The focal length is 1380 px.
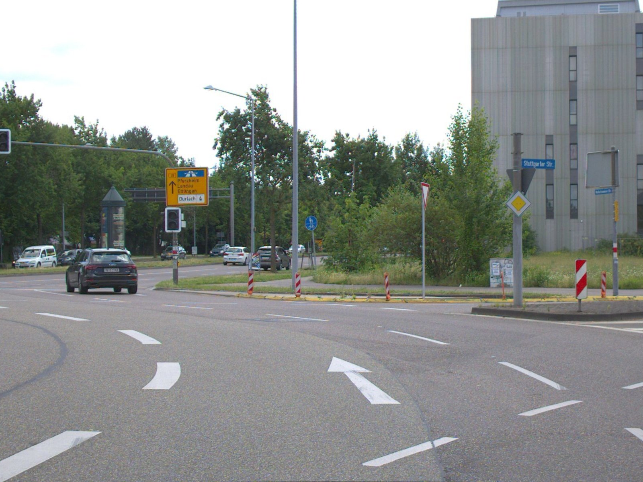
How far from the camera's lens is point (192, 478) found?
8099mm

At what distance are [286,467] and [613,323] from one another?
16.5 m

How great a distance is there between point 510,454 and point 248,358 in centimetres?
727

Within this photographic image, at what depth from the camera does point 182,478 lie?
8084mm

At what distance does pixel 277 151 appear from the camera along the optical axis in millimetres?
78398

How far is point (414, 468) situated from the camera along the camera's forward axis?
8522mm

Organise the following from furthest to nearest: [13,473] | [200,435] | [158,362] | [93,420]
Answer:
1. [158,362]
2. [93,420]
3. [200,435]
4. [13,473]

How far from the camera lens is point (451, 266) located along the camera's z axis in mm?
51870

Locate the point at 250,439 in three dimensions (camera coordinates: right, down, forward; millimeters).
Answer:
(-495, 1382, 9669)

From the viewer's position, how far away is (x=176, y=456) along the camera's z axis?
8.79m

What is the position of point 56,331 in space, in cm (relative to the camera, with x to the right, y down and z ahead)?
(-387, 131, 2017)

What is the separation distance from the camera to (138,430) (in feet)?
32.7

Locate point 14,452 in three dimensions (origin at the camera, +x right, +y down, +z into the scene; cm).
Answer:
(-198, 136, 889)

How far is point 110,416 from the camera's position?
1064 cm

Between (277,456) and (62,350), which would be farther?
(62,350)

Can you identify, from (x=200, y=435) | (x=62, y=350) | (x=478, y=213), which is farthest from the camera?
(x=478, y=213)

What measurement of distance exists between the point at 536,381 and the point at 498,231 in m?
35.3

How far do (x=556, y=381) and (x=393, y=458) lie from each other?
5514 millimetres

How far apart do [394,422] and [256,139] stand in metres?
68.1

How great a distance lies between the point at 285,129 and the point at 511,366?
6226cm

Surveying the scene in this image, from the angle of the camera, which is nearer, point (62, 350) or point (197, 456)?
point (197, 456)

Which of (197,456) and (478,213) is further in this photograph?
(478,213)

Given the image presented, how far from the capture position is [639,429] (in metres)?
10.6
